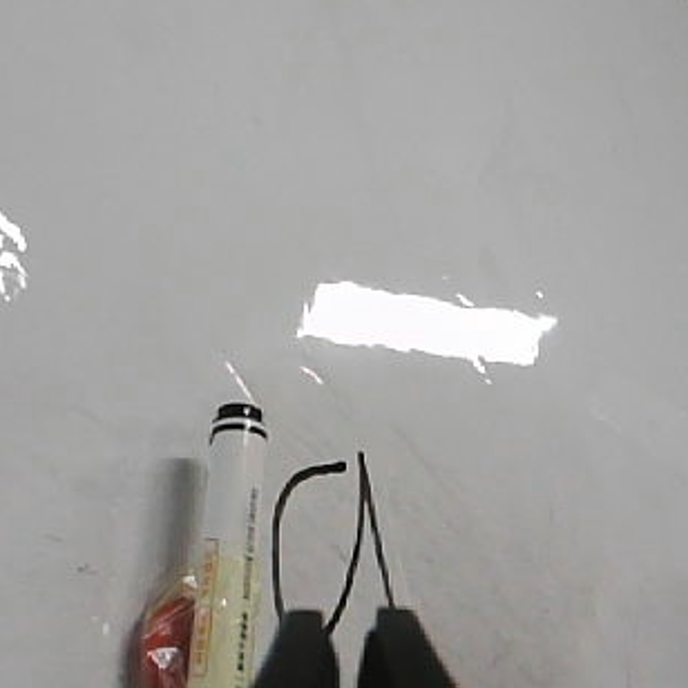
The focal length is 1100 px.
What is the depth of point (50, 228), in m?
0.299
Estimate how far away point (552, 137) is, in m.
0.544
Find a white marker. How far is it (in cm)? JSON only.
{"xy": [226, 610], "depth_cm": 26.8}
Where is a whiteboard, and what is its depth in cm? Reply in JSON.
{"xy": [23, 175], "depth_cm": 29.8}
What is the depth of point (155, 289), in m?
0.320
